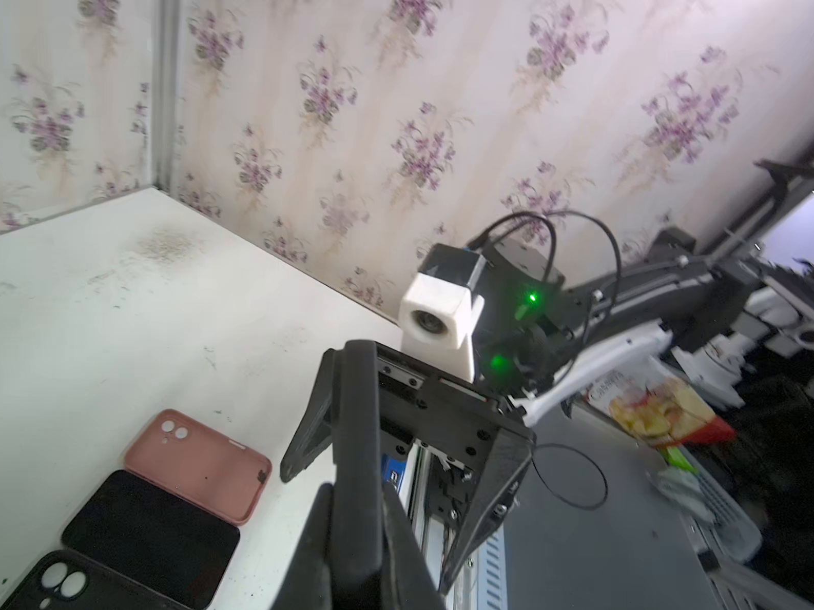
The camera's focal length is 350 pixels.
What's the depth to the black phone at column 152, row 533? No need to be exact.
roughly 13 in
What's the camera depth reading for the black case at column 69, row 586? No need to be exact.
roughly 12 in
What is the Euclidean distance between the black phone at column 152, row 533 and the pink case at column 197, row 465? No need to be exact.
roughly 3 in
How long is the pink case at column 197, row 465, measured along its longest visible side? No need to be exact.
roughly 6 in
